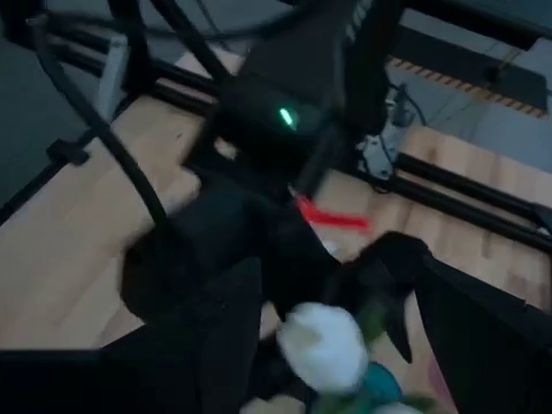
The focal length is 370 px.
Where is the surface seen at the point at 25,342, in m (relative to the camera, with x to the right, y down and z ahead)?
(-0.274, 0.149, 0.431)

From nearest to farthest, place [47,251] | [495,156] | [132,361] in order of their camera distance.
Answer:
[132,361] → [47,251] → [495,156]

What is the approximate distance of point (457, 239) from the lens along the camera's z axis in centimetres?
54.6

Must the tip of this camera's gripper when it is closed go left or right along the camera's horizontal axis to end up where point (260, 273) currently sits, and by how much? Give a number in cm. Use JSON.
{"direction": "left", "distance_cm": 2.3}

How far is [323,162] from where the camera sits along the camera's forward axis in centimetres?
22.8

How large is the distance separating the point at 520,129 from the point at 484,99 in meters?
0.273

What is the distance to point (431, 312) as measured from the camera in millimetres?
91

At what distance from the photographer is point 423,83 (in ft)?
7.067

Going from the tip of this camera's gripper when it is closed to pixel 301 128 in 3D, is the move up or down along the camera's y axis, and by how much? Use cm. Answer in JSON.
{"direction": "up", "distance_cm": 6.4}

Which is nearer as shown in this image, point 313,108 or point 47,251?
point 313,108

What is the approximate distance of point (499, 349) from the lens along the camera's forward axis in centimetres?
6.5

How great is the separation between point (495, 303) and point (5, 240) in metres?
0.573

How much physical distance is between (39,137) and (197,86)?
1.340 meters

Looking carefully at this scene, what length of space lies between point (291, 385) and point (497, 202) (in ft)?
1.591

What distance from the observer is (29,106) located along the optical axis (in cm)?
177.6

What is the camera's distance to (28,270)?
1.566 ft

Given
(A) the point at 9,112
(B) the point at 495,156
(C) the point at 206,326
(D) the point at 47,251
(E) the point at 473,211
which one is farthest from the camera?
(A) the point at 9,112

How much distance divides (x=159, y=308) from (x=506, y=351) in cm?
17.9

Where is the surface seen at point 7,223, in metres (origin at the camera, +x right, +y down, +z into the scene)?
(-0.346, 0.022, 0.510)

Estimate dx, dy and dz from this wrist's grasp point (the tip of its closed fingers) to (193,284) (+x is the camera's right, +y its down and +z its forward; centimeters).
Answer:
(-6.0, 2.0, 8.3)

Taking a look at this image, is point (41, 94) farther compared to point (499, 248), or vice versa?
point (41, 94)

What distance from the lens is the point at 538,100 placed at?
2143 millimetres

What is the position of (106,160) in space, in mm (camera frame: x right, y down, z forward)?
(-252, -70, 580)

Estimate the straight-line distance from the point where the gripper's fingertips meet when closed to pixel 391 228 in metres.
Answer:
0.468

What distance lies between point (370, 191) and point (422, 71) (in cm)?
194.1

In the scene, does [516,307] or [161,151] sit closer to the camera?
[516,307]

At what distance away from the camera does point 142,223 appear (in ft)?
1.720
